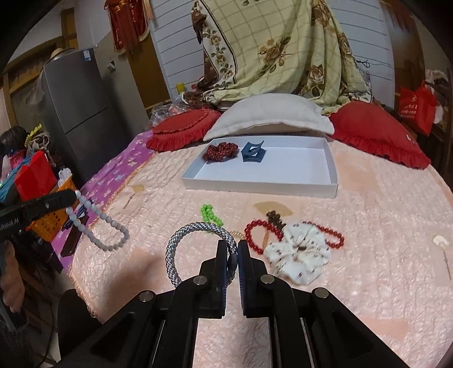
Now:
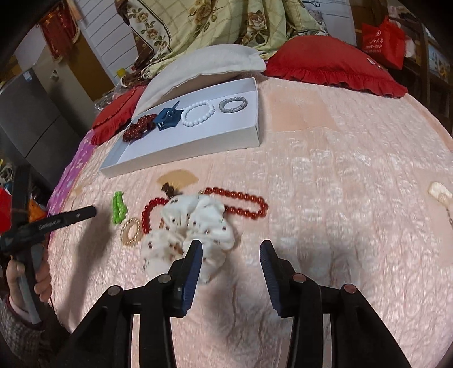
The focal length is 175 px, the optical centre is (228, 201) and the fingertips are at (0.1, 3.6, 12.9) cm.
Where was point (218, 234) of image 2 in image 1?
[324, 252]
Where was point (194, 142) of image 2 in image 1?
[291, 185]
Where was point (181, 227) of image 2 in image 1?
[299, 244]
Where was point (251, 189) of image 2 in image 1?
[333, 227]
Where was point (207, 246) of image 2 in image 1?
[318, 258]
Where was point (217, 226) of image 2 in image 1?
[324, 246]
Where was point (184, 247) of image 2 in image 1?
[300, 258]
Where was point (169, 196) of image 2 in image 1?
[275, 221]
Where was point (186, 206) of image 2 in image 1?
[305, 230]
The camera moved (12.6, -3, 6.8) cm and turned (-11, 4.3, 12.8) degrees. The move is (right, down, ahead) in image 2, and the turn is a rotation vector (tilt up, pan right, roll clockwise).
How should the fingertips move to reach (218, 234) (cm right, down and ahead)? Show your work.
In image 1: (324, 252)
Lens distortion: too large to triangulate
Estimated depth ≈ 14.6 cm
Right of the camera ≈ -0.8 cm
Down from the camera ≈ 2.9 cm
Offset = (right, down, depth) - fingertips = (-0.8, 2.9, 14.6) - (0.1, 3.6, 12.9) = (-0.9, -0.7, 1.7) cm
If I closed now, would that point be between the fingertips? no
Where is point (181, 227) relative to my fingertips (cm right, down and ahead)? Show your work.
In image 1: (299, 244)
Lens distortion: too large to triangulate
Estimated depth ≈ 15.8 cm
Right of the camera ≈ -4.3 cm
Down from the camera ≈ 2.5 cm
Offset = (right, down, depth) - fingertips = (-4.3, 2.5, 15.8) - (0.1, 3.6, 12.9) = (-4.4, -1.1, 2.9) cm
If I closed now, would that point be between the fingertips? no
